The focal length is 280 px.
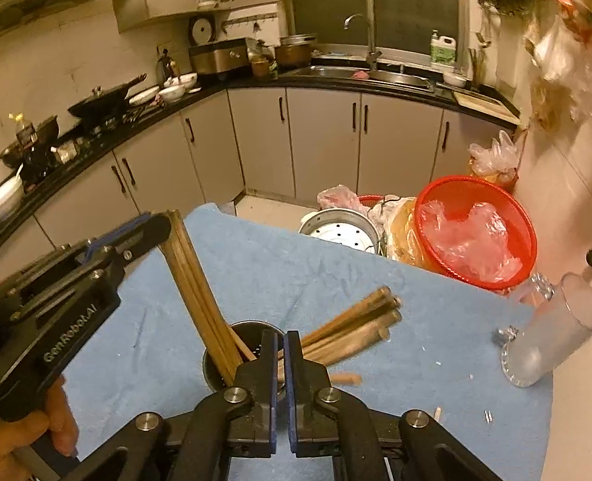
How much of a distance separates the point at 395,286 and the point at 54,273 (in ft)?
1.321

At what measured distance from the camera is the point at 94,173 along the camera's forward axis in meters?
0.830

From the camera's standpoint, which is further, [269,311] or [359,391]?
[269,311]

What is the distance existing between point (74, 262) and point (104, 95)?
4.019ft

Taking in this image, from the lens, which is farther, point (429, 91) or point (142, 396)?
point (429, 91)

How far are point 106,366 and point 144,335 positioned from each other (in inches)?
3.11

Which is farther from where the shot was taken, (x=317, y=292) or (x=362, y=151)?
(x=362, y=151)

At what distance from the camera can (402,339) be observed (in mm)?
334

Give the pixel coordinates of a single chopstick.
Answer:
[345, 378]

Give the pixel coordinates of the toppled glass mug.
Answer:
[553, 337]

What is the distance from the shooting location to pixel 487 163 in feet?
2.761

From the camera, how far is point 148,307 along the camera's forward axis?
15.05 inches

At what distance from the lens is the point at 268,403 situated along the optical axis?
78 millimetres

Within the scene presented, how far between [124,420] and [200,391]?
11.6 centimetres

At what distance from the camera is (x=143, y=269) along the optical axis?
17.28 inches

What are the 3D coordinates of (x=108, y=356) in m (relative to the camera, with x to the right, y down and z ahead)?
(-0.271, 0.164, 0.319)

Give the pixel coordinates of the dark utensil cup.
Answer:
[257, 332]

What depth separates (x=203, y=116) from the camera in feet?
4.213

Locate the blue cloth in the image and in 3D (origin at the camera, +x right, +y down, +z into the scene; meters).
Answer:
[263,277], at (-0.049, 0.056, 0.420)

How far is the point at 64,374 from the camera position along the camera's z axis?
0.937ft

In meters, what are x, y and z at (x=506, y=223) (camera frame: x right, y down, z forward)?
(0.579, -0.059, 0.615)
